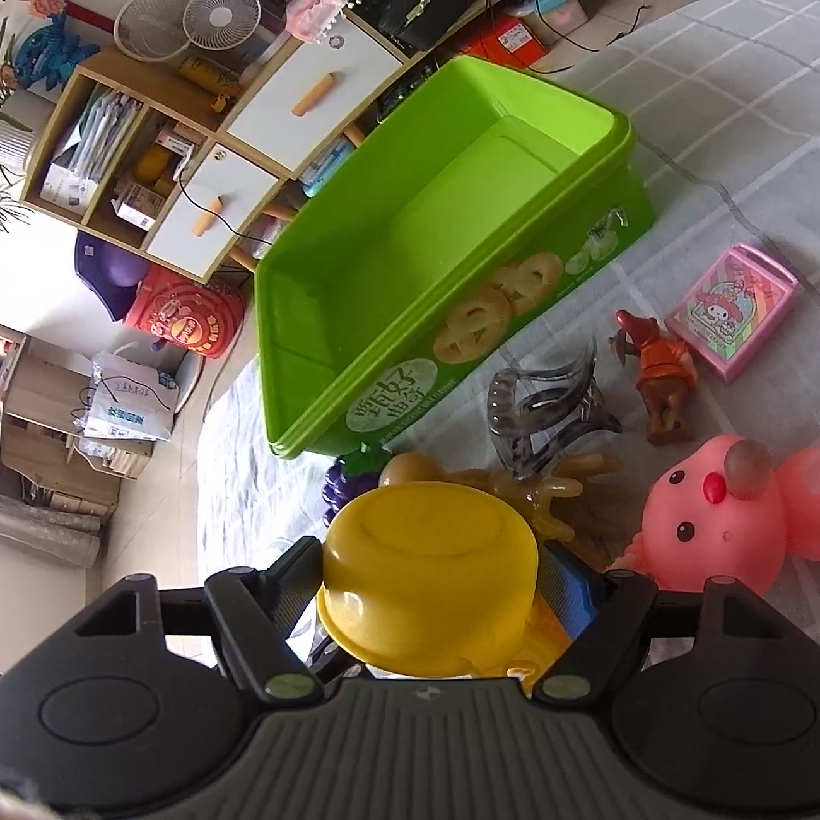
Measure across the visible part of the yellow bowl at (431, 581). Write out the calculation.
Real size ≈ 5.7 cm
Edge pixels: (323, 566), (534, 592)
Size in pixels = √((534 − 323)² + (592 − 566)²) = 213 px
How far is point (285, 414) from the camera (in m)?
0.280
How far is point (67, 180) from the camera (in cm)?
74.9
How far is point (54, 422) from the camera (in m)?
1.410
